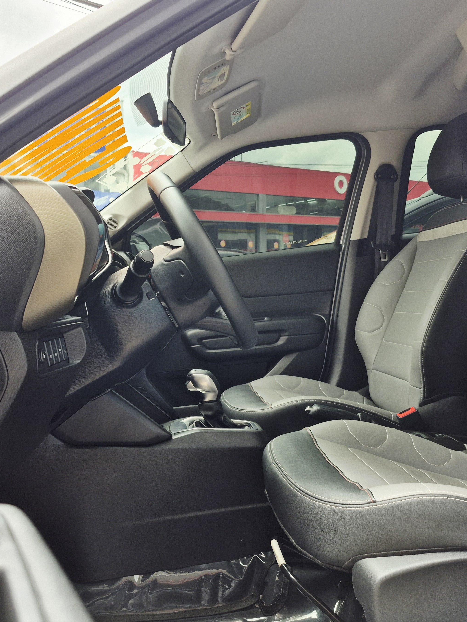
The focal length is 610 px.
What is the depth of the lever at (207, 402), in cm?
141.0
